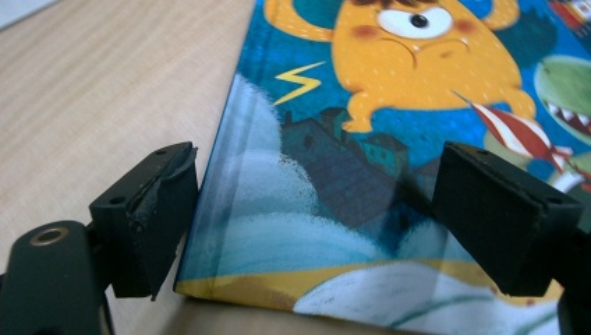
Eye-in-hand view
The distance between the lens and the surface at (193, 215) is 90 mm.
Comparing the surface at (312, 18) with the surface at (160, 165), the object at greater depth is the surface at (312, 18).
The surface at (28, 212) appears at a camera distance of 95 mm.
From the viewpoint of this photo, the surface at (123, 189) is 64 mm away.
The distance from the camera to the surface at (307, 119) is 107 mm.
